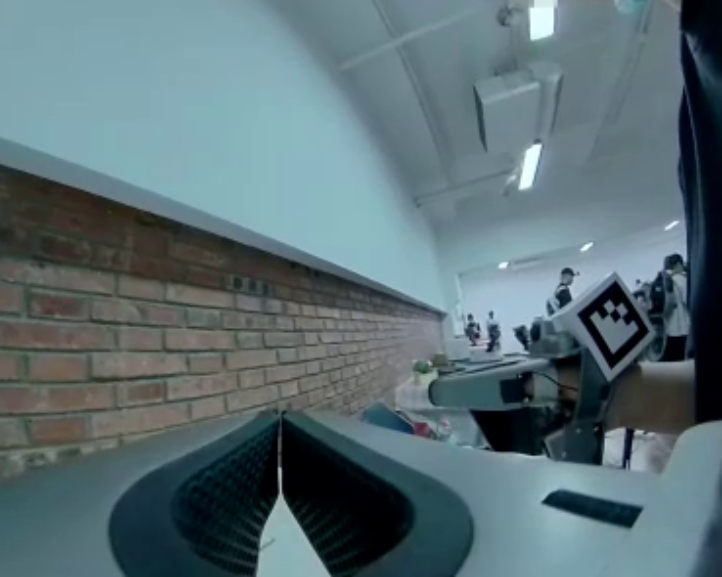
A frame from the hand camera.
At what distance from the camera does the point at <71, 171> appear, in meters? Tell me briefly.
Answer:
The point at <71, 171> appears at a camera distance of 0.323 meters.
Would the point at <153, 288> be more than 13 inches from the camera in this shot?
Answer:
yes
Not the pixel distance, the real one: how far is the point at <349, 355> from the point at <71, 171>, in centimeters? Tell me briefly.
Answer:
From the point at <349, 355> to the point at <71, 171> it is 138.4 centimeters.
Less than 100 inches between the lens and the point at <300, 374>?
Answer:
yes
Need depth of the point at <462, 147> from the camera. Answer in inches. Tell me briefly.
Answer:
Looking through the camera, the point at <462, 147> is about 143.5 inches away.
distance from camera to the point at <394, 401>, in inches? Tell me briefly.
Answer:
Along the camera's viewing axis, the point at <394, 401> is 83.1 inches out.
